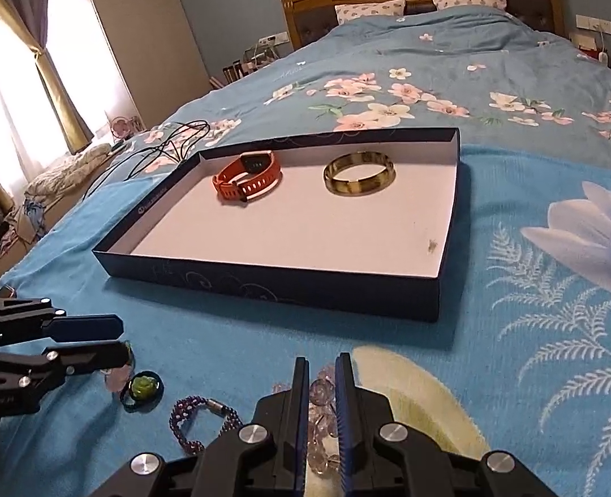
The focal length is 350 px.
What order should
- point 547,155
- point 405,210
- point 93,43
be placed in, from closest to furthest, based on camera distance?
point 405,210, point 547,155, point 93,43

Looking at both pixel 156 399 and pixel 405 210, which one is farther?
pixel 405 210

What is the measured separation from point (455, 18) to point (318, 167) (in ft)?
5.564

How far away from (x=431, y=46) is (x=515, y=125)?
0.951 meters

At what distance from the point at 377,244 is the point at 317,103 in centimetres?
50.4

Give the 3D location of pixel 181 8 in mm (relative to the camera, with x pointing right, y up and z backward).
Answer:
(-1063, 2074, -2321)

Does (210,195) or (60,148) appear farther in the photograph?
(60,148)

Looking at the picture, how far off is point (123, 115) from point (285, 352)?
2782mm

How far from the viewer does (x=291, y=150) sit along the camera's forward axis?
1.146ft

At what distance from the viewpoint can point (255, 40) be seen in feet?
7.741

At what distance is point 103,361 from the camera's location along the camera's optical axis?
0.571 feet

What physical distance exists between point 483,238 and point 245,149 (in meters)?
0.269

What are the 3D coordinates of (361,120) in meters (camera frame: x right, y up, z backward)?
(0.093, 0.218, -0.556)

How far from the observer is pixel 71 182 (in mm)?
1838

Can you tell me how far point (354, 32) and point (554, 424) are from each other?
199.8 centimetres

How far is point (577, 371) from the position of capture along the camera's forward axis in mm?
117

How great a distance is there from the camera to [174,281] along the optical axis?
0.803 feet

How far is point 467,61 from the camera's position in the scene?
93.9cm

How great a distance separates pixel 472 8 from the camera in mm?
1345

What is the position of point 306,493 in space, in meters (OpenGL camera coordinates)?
(0.000, -0.099, -0.117)

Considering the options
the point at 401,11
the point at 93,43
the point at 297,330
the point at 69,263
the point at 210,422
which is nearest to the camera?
the point at 210,422

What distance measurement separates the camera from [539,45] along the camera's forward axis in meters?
1.094

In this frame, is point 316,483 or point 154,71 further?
point 154,71
